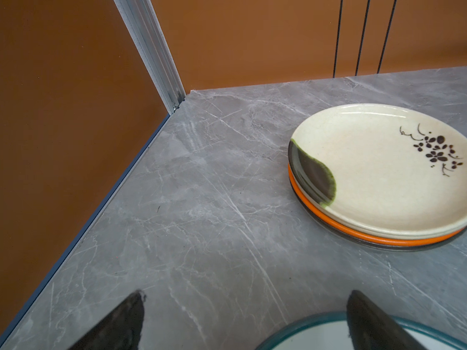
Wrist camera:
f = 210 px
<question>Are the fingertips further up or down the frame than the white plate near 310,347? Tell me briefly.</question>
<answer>The fingertips are further up in the frame.</answer>
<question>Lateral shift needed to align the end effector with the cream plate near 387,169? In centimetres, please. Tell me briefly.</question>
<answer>It's 14.0cm right.</answer>
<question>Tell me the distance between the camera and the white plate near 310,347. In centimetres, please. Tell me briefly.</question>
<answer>Close to 11.3cm.</answer>
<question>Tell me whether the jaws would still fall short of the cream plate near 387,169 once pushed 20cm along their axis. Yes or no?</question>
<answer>no</answer>
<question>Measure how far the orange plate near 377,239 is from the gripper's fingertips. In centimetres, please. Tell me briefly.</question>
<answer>11.0cm, roughly.</answer>
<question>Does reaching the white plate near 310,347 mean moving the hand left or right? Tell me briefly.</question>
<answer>I'd say right.</answer>
